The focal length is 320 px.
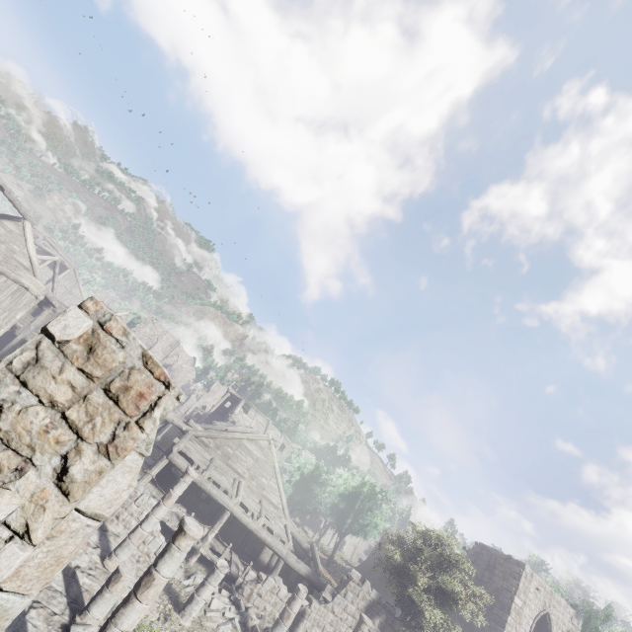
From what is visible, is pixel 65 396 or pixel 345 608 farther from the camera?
pixel 345 608

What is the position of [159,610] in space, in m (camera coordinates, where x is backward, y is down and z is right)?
(-11.59, 10.81, -5.74)

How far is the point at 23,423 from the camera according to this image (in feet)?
8.48

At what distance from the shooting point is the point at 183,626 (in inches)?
459

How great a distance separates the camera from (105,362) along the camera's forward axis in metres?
2.88

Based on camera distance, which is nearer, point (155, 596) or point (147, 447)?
point (147, 447)

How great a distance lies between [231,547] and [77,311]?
21.4m

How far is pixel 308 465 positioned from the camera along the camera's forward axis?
32.2m

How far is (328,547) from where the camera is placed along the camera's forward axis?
40938 mm

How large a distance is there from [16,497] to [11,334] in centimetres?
2986

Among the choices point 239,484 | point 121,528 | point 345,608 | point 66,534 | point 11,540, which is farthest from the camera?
point 239,484

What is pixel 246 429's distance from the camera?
2975 centimetres

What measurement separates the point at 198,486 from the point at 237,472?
3.35m

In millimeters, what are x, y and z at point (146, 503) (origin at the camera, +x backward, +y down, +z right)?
(-14758, 8739, -7909)

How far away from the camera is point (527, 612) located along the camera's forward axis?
68.8 ft

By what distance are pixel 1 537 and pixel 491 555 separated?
31353mm

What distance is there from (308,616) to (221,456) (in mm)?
9428

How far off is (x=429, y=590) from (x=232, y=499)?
12003mm

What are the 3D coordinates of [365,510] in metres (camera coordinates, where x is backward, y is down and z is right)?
(-28.58, 17.55, 4.51)

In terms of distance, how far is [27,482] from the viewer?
251 centimetres

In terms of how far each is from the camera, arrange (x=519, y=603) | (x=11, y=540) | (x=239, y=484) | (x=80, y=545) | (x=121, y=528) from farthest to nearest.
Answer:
(x=519, y=603)
(x=239, y=484)
(x=121, y=528)
(x=80, y=545)
(x=11, y=540)

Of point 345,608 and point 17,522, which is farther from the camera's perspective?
point 345,608

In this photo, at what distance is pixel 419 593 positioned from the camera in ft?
53.7
